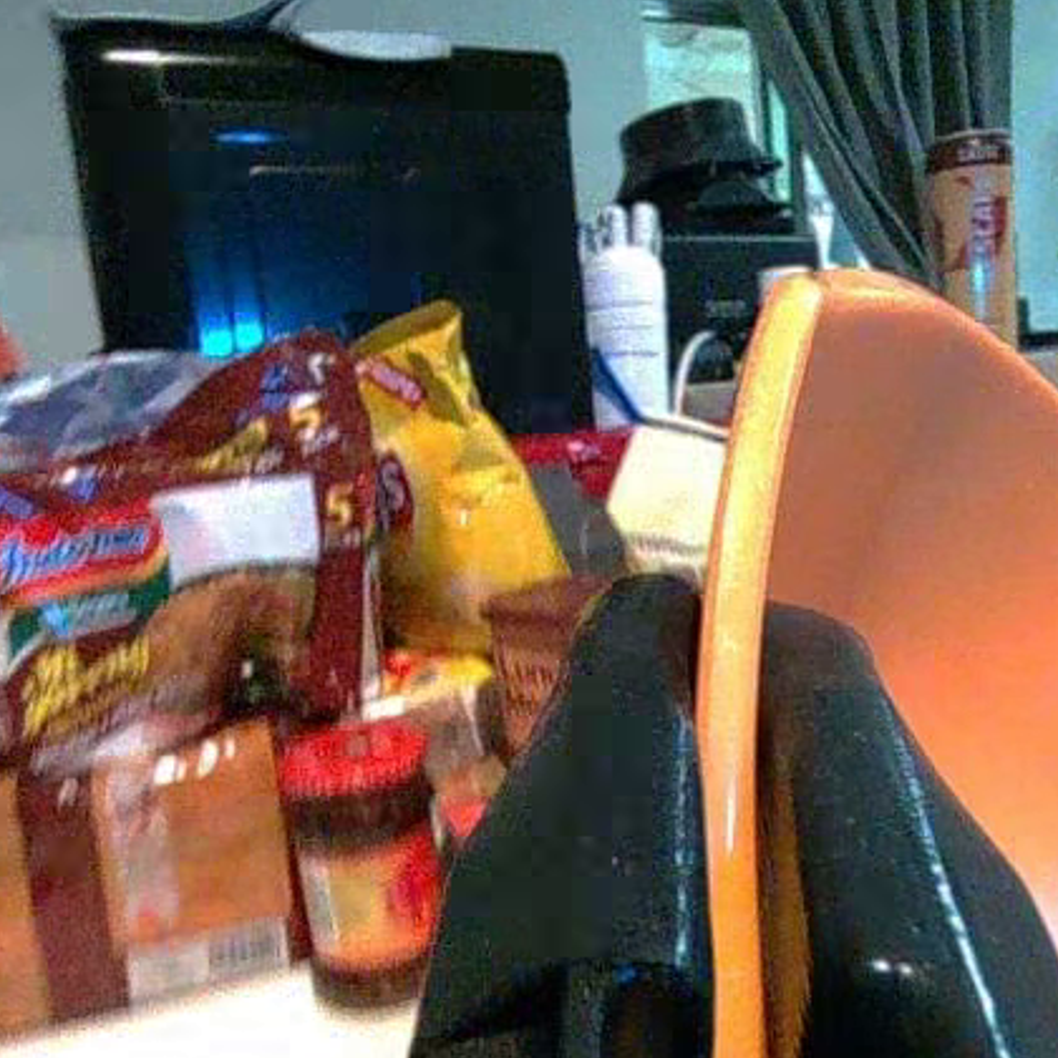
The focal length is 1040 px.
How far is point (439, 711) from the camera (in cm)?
47.3
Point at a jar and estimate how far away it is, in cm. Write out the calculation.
Pixel: (356, 794)
Opposite edges: (350, 723), (376, 1004)
Size in the image = sqrt((376 - 350)^2 + (1004 - 723)^2) = 282 px
Actual size ≈ 11.6 cm
Depth = focal length * actual size / size in the image = 1040 * 11.6 / 282 = 42.8 cm
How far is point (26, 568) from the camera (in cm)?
41.1
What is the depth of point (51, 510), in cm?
41.6
